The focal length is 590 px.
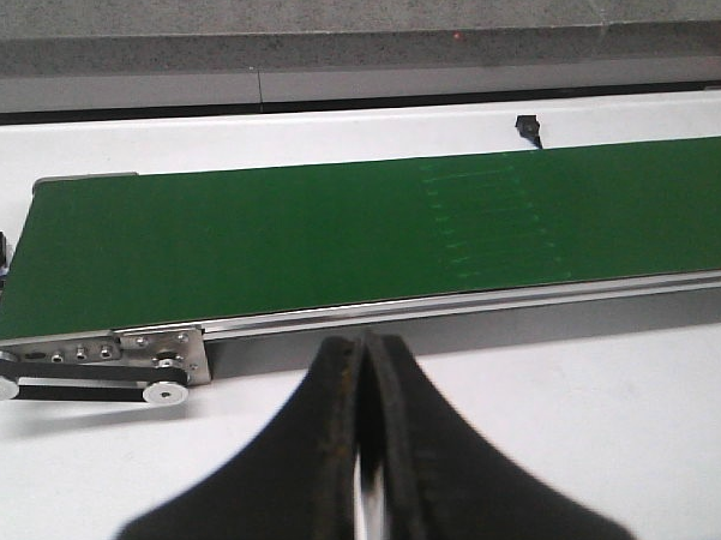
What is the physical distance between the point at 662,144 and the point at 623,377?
217mm

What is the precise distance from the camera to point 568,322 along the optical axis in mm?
475

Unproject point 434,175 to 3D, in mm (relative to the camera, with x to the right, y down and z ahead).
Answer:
(62, -78, 483)

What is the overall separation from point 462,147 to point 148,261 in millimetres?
353

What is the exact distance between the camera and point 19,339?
365 millimetres

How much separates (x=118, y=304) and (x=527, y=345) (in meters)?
0.298

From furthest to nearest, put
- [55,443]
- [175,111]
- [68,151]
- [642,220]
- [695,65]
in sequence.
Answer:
[695,65] → [175,111] → [68,151] → [642,220] → [55,443]

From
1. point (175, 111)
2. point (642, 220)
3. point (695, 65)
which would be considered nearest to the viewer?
point (642, 220)

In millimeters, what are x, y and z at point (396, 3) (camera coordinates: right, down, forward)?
(39, -289, 626)

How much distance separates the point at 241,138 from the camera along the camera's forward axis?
61.7 cm

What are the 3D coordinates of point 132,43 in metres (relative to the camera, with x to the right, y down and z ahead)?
(-0.223, -0.221, 0.569)

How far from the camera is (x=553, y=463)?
399 millimetres

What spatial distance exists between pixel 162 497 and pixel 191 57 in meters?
0.416

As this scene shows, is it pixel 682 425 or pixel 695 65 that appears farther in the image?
pixel 695 65

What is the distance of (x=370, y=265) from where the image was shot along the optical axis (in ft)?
1.365

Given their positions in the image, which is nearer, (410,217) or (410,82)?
(410,217)

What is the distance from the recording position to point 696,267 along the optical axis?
425 millimetres

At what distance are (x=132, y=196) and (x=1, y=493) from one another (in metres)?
0.216

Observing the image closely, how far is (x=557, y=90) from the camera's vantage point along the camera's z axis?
2.257 feet

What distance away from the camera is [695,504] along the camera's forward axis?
1.259 feet

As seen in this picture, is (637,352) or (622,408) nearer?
(622,408)

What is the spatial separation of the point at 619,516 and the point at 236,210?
332 millimetres

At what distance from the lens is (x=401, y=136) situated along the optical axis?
62.9 cm
